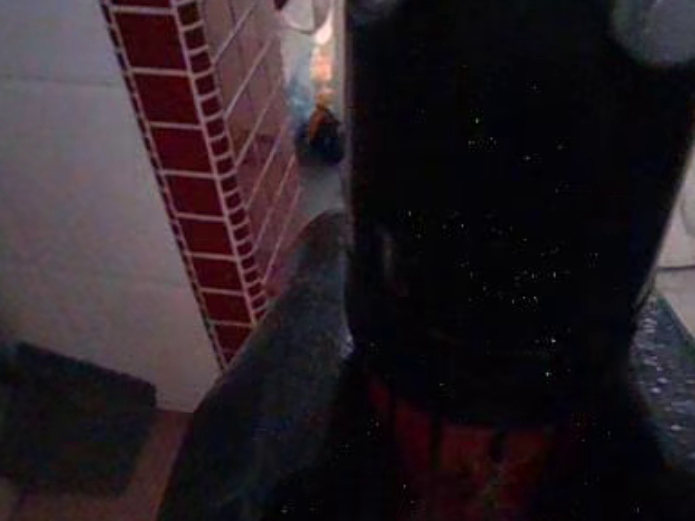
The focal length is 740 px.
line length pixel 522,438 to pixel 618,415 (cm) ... 0.8
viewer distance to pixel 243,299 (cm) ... 71.4
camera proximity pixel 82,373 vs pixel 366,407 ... pixel 366,407
